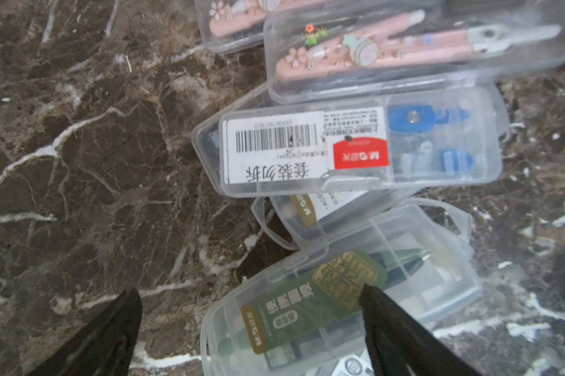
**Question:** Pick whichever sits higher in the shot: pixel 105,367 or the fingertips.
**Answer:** the fingertips

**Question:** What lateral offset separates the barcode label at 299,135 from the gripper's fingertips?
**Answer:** right 23 mm

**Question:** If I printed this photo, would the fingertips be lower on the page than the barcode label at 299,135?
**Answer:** yes

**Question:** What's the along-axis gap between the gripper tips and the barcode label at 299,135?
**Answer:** 42 mm

